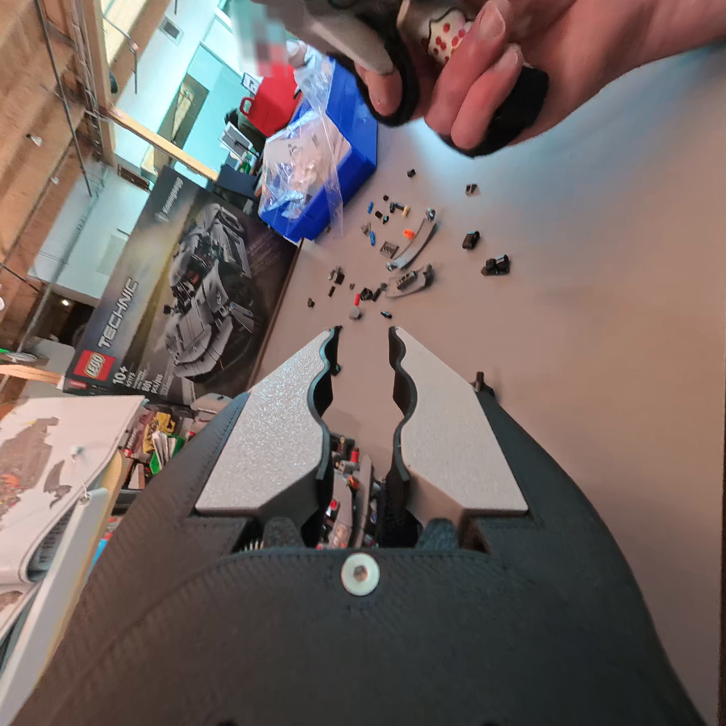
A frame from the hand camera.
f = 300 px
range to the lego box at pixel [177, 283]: 53.1 cm
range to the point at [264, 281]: 62.2 cm
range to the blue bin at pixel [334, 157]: 44.6 cm
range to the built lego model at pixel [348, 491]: 20.6 cm
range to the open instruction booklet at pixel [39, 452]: 41.2 cm
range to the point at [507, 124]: 17.3 cm
